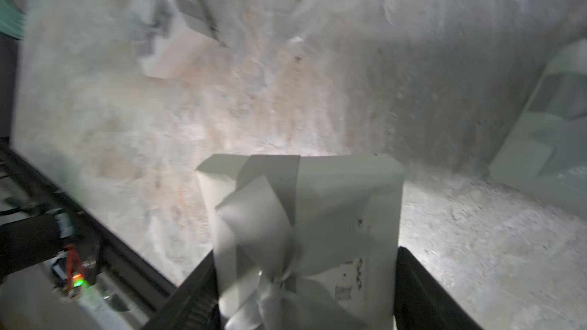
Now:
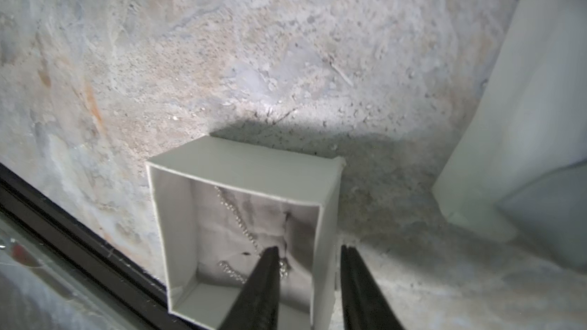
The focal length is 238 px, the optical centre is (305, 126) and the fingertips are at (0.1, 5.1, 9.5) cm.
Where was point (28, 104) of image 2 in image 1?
[144, 200]
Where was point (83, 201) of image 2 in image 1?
[165, 257]
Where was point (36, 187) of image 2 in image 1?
[136, 252]
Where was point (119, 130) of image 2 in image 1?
[193, 211]
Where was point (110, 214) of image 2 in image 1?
[180, 264]
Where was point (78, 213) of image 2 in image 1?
[160, 266]
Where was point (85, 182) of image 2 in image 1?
[168, 244]
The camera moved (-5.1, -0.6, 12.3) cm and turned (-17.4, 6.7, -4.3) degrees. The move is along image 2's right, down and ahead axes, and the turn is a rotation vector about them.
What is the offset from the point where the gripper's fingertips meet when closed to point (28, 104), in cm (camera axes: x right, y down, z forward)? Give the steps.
Match in image 1: (144, 200)
Lens distortion: small
With the camera's turn undone = (144, 200) rotated by (17.4, -6.7, 4.3) degrees = (105, 115)
Shift in x = 105 - 28 = 77 px
Pixels from centre = 105 - 305 = -200 px
Depth = (focal length × move right - pixels from centre × move ahead) / shift = (238 × (-5.1) - (-200) × 12.3) / 77 = (-1213.8 - (-2460)) / 77 = 1246.2 / 77 = 16.2 cm
Right of the camera = (x - centre x) × depth / focal length = (28 - 305) × 16.2 / 238 = -18.9 cm
Down from the camera = (y - centre y) × depth / focal length = (104 - 126) × 16.2 / 238 = -1.5 cm
Offset = (right, down, depth) - fingertips = (-18.9, -1.5, 16.2) - (0.1, 5.1, 9.5) = (-19.0, -6.6, 6.7) cm
Would closing now pinch that exact spot? no
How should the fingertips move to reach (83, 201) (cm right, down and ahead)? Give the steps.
Match in image 1: (165, 257)
Lens distortion: small
With the camera's turn undone = (165, 257) rotated by (17.4, -6.7, 4.3) degrees = (136, 169)
Shift in x = 136 - 83 = 53 px
Pixels from centre = 136 - 305 = -169 px
Depth = (focal length × move right - pixels from centre × move ahead) / shift = (238 × (-5.1) - (-169) × 12.3) / 53 = (-1213.8 - (-2078.7)) / 53 = 864.9 / 53 = 16.3 cm
Right of the camera ≈ -15.3 cm
Down from the camera ≈ 4.9 cm
Offset = (right, down, depth) - fingertips = (-15.3, 4.9, 16.3) - (0.1, 5.1, 9.5) = (-15.4, -0.2, 6.8) cm
Would closing now pinch that exact spot? no
